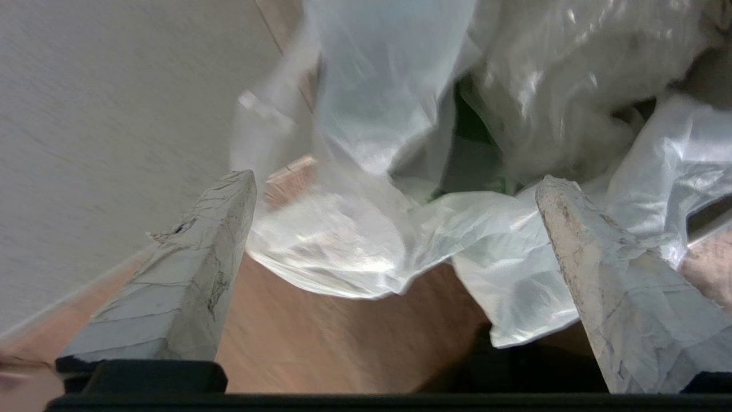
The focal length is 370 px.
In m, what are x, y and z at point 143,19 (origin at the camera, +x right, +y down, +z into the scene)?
(-0.240, -0.202, 0.391)

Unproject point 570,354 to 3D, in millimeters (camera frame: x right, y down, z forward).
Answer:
(323, 233, 578)

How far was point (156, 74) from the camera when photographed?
38.9cm

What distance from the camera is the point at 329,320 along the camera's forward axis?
0.814m

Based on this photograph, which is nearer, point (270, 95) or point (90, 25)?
point (90, 25)

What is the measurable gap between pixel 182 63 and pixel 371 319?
1.829 feet

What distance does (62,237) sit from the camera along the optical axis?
0.297 m

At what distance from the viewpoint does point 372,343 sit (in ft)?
2.570

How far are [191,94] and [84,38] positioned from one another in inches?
4.06

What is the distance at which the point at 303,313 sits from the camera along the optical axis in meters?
0.841

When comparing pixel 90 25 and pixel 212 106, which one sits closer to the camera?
pixel 90 25

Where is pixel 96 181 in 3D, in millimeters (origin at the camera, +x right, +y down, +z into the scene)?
(-238, -23, 322)

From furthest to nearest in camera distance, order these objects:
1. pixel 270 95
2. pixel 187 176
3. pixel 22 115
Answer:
pixel 270 95 > pixel 187 176 > pixel 22 115

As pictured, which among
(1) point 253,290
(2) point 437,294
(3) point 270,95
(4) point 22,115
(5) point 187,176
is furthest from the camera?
(1) point 253,290

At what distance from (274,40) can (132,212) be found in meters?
0.332

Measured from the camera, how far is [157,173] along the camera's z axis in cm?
36.4

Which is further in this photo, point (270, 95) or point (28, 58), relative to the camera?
point (270, 95)

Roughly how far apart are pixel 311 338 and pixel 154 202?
616 millimetres

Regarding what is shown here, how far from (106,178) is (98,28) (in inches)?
5.99

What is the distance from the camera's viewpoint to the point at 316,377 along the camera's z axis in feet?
3.151

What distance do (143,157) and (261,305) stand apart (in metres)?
0.618

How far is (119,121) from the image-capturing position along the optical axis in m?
0.348

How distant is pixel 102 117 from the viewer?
0.337 meters
